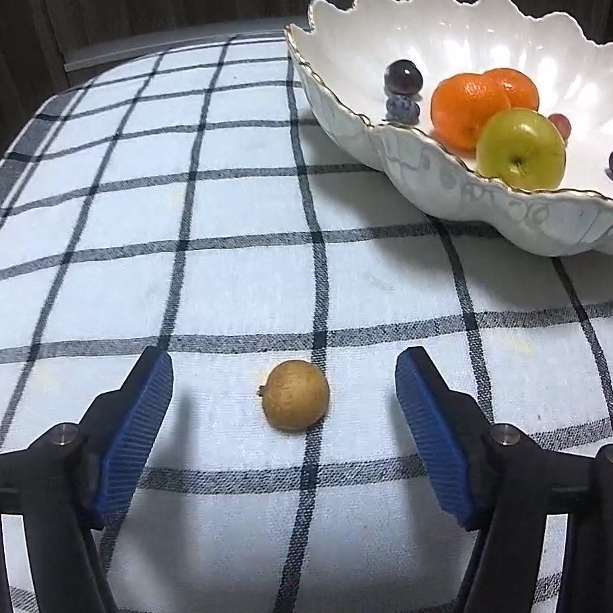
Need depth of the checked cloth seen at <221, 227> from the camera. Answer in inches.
About 7.8 inches.
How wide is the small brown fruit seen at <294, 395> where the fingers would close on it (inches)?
I'd put it at 0.9 inches.
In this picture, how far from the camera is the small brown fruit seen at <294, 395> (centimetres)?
Estimated at 12.2 centimetres.
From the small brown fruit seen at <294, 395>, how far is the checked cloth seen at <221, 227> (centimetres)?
About 10.0 centimetres apart.
